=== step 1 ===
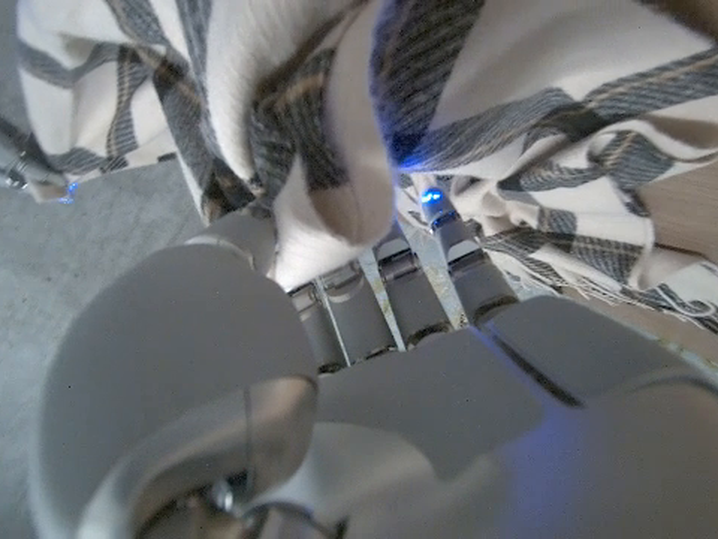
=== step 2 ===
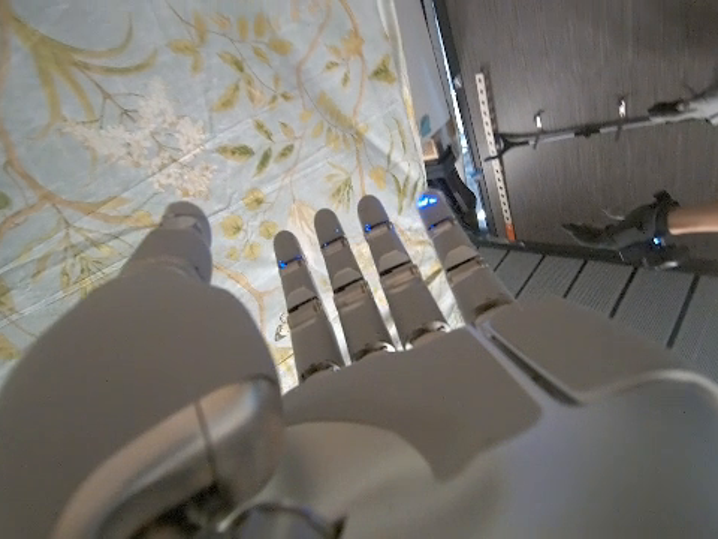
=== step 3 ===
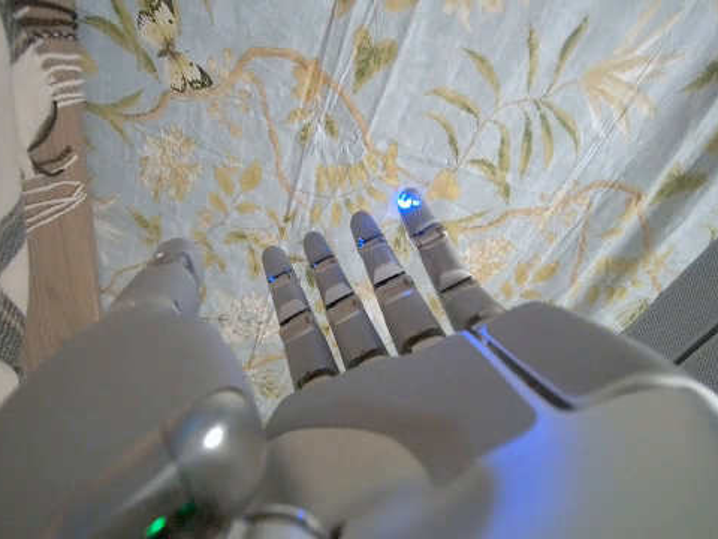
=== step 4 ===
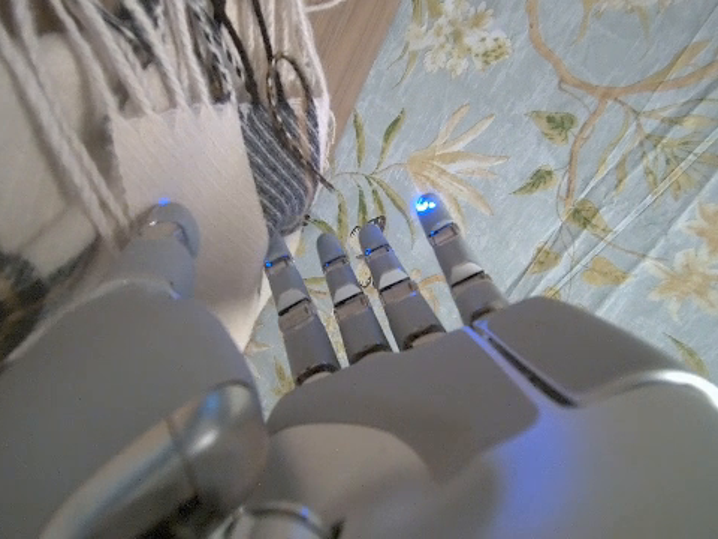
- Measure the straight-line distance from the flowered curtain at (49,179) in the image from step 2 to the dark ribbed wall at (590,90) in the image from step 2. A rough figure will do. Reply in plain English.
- Straight-line distance, the flowered curtain at (49,179) in the image from step 2 to the dark ribbed wall at (590,90) in the image from step 2: 1.59 metres.
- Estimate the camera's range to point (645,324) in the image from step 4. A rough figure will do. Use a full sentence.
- Point (645,324) in the image from step 4 lies at roughly 0.34 metres from the camera.
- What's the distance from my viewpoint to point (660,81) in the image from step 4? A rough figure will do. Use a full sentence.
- The camera sees point (660,81) in the image from step 4 at a depth of 0.31 metres.
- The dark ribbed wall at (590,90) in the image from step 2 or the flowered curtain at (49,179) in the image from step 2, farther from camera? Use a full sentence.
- Of the dark ribbed wall at (590,90) in the image from step 2 and the flowered curtain at (49,179) in the image from step 2, the more remote from the camera is the dark ribbed wall.
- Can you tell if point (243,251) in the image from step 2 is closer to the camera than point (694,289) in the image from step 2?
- Yes.
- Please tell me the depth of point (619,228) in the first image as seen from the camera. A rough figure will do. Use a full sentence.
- The z-distance from the camera to point (619,228) in the first image is 0.31 metres.
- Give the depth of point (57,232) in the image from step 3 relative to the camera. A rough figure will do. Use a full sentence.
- Point (57,232) in the image from step 3 is at a depth of 0.36 metres.
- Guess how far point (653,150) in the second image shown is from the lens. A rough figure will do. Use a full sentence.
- From the lens, point (653,150) in the second image shown is about 1.28 metres away.
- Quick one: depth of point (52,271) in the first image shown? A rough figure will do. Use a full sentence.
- The distance between the lens and point (52,271) in the first image shown is 0.82 metres.
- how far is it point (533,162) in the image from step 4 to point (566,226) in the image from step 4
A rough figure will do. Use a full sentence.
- Measured in 3D, the distance from point (533,162) in the image from step 4 to point (566,226) in the image from step 4 is 0.07 metres.
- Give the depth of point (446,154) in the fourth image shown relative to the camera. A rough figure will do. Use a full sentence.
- Along the camera's viewing axis, point (446,154) in the fourth image shown is 0.37 metres out.
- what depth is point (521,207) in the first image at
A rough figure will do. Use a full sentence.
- The camera sees point (521,207) in the first image at a depth of 0.37 metres.
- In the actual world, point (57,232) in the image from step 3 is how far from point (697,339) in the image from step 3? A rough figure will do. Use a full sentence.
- The vector from point (57,232) in the image from step 3 to point (697,339) in the image from step 3 has a length of 1.56 metres.
